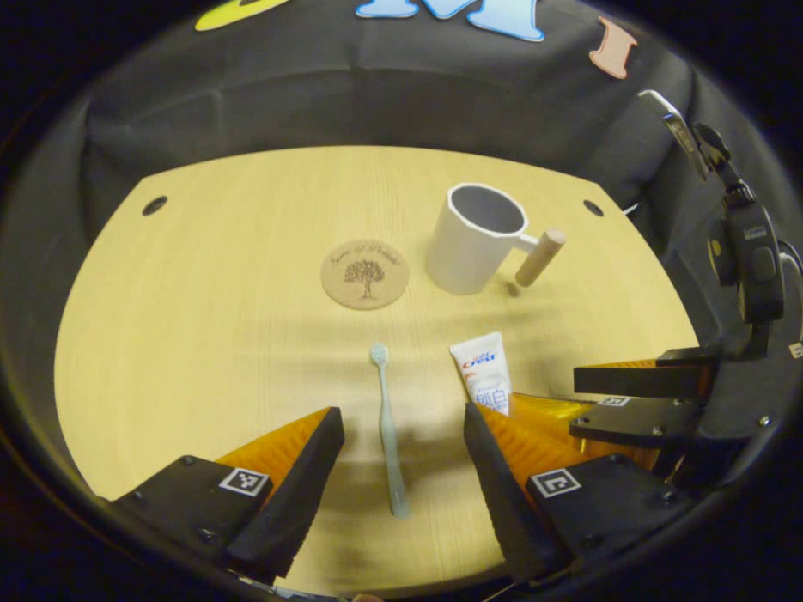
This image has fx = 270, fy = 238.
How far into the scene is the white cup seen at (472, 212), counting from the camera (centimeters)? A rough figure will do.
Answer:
It's 25 cm away.
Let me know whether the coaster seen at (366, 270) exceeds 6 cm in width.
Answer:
yes
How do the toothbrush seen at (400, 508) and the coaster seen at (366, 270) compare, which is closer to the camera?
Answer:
Looks like the toothbrush.
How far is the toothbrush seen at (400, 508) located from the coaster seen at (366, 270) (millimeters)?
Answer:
approx 258 mm
